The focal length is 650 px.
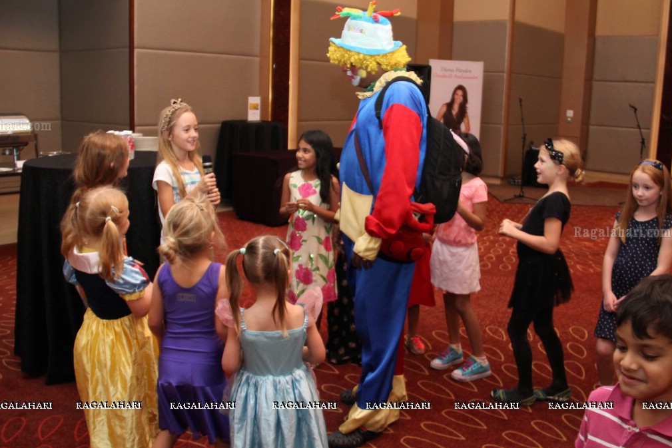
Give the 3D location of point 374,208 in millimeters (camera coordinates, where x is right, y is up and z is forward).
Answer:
(132, 53, 2234)

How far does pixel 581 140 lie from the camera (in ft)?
35.3

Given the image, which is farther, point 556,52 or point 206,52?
point 556,52

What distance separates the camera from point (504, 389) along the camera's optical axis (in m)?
2.94

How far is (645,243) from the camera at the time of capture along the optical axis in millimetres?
2382

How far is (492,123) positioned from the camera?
9606 millimetres

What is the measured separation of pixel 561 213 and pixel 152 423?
5.66ft

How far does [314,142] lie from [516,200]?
5.80 meters

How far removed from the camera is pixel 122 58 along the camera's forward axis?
6.32 meters

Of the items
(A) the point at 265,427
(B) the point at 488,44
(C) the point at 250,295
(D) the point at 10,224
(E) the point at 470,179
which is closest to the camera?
(A) the point at 265,427

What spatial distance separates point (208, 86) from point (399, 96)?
192 inches

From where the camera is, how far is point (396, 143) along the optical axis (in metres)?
2.22

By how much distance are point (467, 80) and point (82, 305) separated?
7128 millimetres

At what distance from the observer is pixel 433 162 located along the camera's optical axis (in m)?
2.36

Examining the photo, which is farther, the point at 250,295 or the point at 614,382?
the point at 250,295

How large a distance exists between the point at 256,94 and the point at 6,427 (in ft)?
17.3

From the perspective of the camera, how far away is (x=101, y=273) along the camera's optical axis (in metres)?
2.04

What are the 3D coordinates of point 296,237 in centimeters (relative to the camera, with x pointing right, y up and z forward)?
(-18, -6, 306)

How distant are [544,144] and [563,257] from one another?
46 centimetres

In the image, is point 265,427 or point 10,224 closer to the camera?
point 265,427

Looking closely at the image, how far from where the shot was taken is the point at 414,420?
2668 millimetres

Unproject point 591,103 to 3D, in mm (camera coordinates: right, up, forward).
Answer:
(4251, 2009, 10802)

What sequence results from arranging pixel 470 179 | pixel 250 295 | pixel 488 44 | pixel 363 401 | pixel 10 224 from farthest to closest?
pixel 488 44
pixel 10 224
pixel 250 295
pixel 470 179
pixel 363 401
